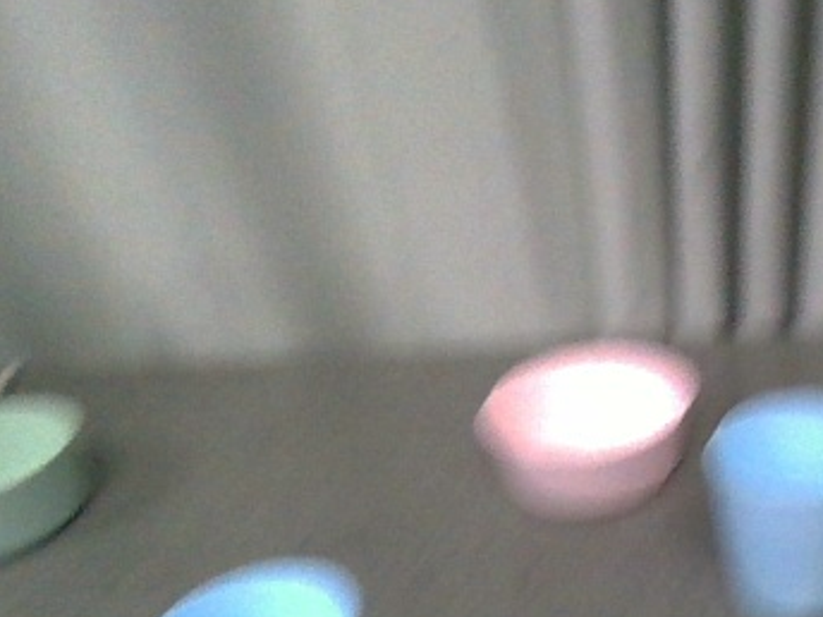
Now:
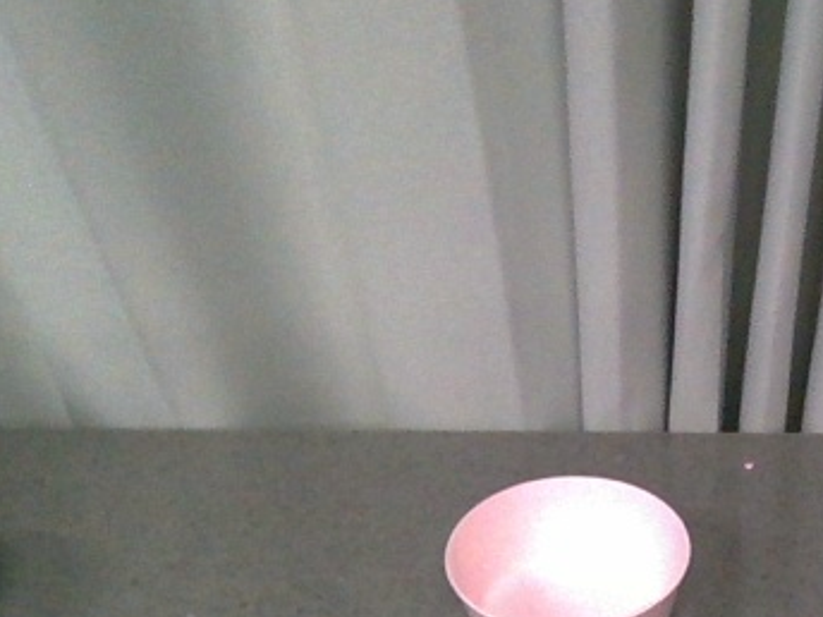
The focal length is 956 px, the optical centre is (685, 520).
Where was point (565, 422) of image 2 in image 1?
[583, 330]
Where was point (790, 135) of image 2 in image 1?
[762, 45]
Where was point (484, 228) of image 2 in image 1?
[501, 151]
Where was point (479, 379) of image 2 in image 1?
[505, 293]
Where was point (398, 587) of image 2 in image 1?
[441, 459]
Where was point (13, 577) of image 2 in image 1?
[115, 469]
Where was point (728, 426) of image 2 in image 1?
[729, 327]
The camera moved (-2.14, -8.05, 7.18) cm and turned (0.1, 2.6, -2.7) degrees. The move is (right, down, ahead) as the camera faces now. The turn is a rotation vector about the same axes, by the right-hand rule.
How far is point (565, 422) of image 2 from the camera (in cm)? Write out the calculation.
Match in image 1: (583, 330)
Lens distortion: small
With the camera's turn undone = (583, 330) rotated by (-0.1, -2.6, 2.7) degrees = (548, 325)
Parallax in y = 325 − 422 = -97 px
Pixels from centre = 325 − 520 = -195 px
Depth = (focal length × move down − pixels from centre × move ahead) / parallax = (956 × (-8.05) − (-195) × 7.18) / (-97) = (-7695.8 − (-1400.1)) / (-97) = -6295.7 / (-97) = 64.9 cm
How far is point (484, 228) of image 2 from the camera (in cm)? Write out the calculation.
Match in image 1: (501, 151)
Lens distortion: small
With the camera's turn undone = (501, 151) rotated by (-0.1, -2.6, 2.7) degrees = (474, 140)
Parallax in y = 140 − 228 = -88 px
Pixels from centre = 140 − 520 = -380 px
Depth = (focal length × move down − pixels from centre × move ahead) / parallax = (956 × (-8.05) − (-380) × 7.18) / (-88) = (-7695.8 − (-2728.4)) / (-88) = -4967.4 / (-88) = 56.4 cm
